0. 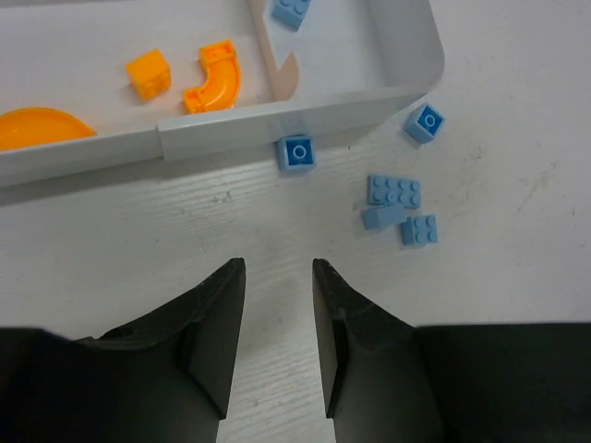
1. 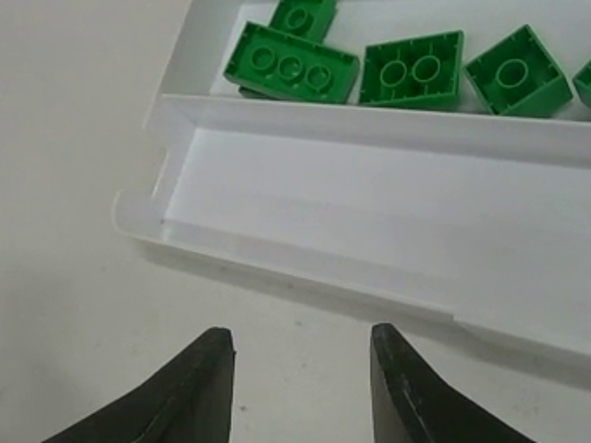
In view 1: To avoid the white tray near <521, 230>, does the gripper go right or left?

left

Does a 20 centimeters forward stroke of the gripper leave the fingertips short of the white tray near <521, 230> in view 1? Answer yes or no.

no

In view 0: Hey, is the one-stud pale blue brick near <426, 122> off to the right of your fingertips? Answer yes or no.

yes

